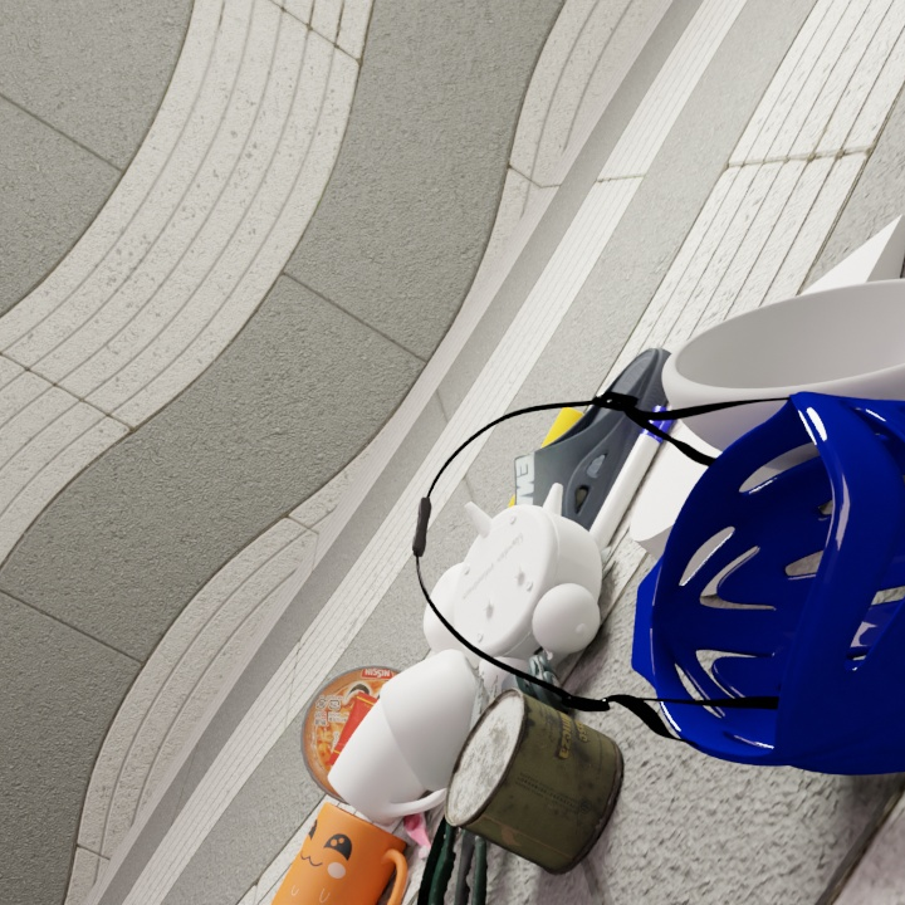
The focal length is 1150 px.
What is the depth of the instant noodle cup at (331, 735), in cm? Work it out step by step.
Opposite edges: (384, 666), (325, 793)
Physical span across the view ≈ 13.1 cm
Apparent span = √((384 - 325)² + (793 - 666)²) = 140 px
Depth = focal length · physical span / apparent span = 1150 · 13.1 / 140 = 107.6 cm
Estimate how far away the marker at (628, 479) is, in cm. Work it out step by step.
Opposite edges: (648, 434), (596, 543)
Physical span across the view ≈ 10.0 cm
Apparent span = √((648 - 596)² + (543 - 434)²) = 121 px
Depth = focal length · physical span / apparent span = 1150 · 10.0 / 121 = 95.0 cm
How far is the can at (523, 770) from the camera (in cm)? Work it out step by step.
Opposite edges: (463, 747), (610, 818)
Physical span across the view ≈ 10.1 cm
Apparent span = √((610 - 463)² + (818 - 747)²) = 163 px
Depth = focal length · physical span / apparent span = 1150 · 10.1 / 163 = 71.3 cm
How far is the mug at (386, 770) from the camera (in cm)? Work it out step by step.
Opposite edges: (369, 710), (438, 804)
Physical span across the view ≈ 9.7 cm
Apparent span = √((438 - 369)² + (804 - 710)²) = 117 px
Depth = focal length · physical span / apparent span = 1150 · 9.7 / 117 = 95.3 cm
